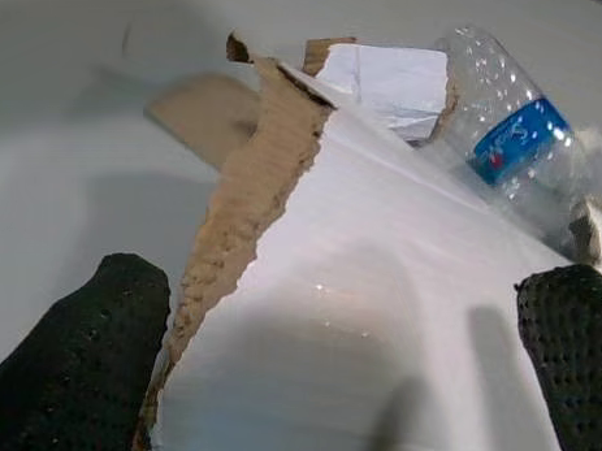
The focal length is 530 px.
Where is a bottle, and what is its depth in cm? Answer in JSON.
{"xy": [505, 129], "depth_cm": 28.7}
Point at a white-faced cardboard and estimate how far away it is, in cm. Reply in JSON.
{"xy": [375, 325], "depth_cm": 11.4}
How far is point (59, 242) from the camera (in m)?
0.169
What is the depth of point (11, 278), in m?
0.155
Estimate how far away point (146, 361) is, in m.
0.086
